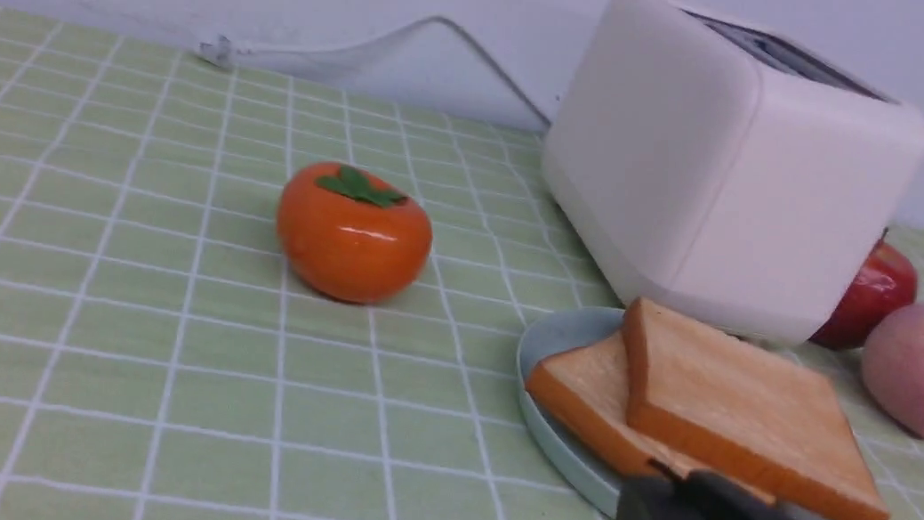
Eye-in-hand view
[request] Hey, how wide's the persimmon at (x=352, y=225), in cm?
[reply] Around 8.1 centimeters across.
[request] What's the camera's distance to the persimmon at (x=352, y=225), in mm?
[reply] Estimated at 396 millimeters.
